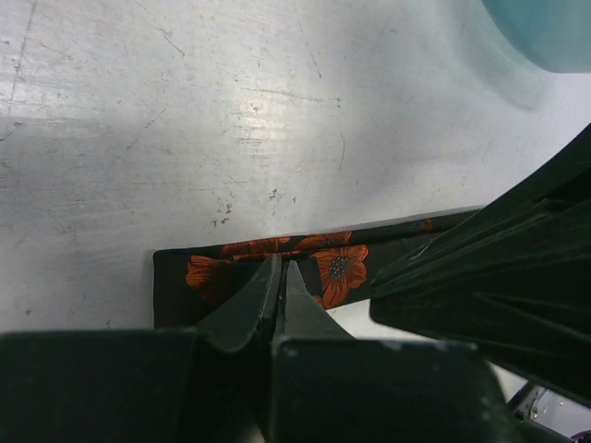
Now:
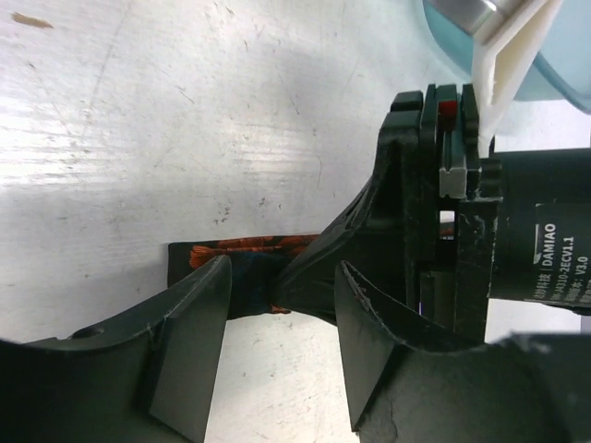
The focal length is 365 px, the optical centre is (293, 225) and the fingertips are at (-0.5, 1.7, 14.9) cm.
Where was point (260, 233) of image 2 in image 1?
[272, 234]
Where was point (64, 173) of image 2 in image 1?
out of view
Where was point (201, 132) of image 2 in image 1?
[195, 99]
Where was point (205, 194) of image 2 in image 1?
[200, 186]
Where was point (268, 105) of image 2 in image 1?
[284, 64]
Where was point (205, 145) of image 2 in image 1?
[200, 117]
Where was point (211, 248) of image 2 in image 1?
[213, 258]
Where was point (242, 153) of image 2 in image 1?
[249, 130]
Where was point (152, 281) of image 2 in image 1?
[131, 308]
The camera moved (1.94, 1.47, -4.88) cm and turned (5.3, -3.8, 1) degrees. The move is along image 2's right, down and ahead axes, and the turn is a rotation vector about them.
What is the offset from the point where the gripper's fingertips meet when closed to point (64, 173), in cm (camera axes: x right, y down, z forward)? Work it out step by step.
Same point in image 1: out of view, so can't triangulate
Depth ~ 14.9 cm
Right of the camera ~ -9.5 cm
Down from the camera ~ -2.2 cm
From the fingertips = (right, down, depth) - fingertips = (-9.5, -2.2, 14.9) - (-0.5, 1.7, 14.9) = (-9.0, -3.9, 0.0) cm
Would closing now pinch that exact spot? no
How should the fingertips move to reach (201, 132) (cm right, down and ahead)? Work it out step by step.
Same point in image 1: (195, 99)
Lens distortion: small
Without the rotation = (195, 99) rotated by (-5.3, 3.8, -1) degrees = (221, 139)
Parallax in x = 221 - 201 = 20 px
Pixels from centre = 221 - 293 = -72 px
Depth = (focal length * move right - pixels from centre * move ahead) / parallax = (365 * 1.94 - (-72) * (-4.88)) / 20 = (708.1 - 351.36) / 20 = 356.74 / 20 = 17.8 cm
Right of the camera = (x - centre x) * depth / focal length = (201 - 293) * 17.8 / 365 = -4.5 cm
Down from the camera = (y - centre y) * depth / focal length = (132 - 225) * 17.8 / 365 = -4.5 cm
From the fingertips = (right, down, depth) - fingertips = (-4.5, -4.5, 17.8) - (-0.5, 1.7, 14.9) = (-4.0, -6.2, 2.9) cm
Would closing now pinch that exact spot? no
